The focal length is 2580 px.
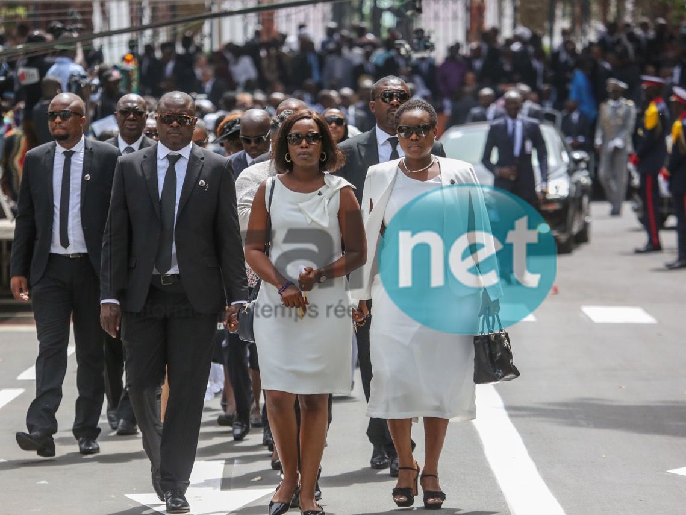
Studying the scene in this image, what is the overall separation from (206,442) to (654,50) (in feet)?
122

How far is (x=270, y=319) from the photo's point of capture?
1264 centimetres

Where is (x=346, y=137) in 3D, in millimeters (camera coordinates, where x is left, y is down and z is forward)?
(-28, -933, 20125)

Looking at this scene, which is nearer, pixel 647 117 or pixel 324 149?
pixel 324 149

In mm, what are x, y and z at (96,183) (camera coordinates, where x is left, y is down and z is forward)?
(1545, -465, 16134)

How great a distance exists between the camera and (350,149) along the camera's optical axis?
15641 millimetres

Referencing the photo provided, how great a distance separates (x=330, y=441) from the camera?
1655cm

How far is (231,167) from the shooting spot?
1356 cm

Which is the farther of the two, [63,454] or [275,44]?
[275,44]

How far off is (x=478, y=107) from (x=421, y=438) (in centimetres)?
3110

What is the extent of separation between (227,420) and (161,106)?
4.93 m

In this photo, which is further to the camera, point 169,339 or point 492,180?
point 492,180

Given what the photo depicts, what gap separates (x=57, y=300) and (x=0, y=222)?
39.0 feet

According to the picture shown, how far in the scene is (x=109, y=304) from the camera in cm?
1318

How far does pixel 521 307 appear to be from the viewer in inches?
1125

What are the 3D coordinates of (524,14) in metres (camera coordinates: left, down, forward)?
(-4.32, -5.79, 61.52)

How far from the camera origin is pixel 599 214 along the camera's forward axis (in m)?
50.4

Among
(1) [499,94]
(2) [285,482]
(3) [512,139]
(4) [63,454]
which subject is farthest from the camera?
(1) [499,94]

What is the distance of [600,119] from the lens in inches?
1854

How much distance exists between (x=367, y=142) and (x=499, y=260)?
16.7m

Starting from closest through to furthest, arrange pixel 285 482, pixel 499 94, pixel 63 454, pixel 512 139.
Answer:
pixel 285 482 < pixel 63 454 < pixel 512 139 < pixel 499 94

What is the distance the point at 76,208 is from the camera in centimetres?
1609

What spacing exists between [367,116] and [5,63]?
13.4 metres
